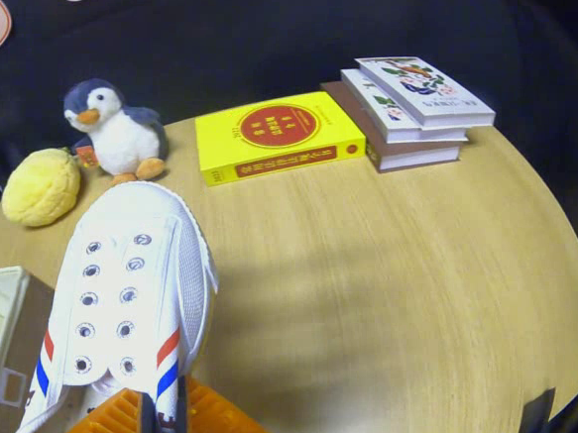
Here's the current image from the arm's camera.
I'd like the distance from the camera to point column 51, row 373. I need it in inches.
3.8
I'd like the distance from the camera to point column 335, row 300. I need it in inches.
14.4
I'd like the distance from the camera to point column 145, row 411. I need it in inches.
3.5
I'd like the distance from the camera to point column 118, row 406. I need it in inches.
3.5
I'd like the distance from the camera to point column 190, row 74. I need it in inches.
25.6
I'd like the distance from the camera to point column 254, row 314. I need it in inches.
14.1
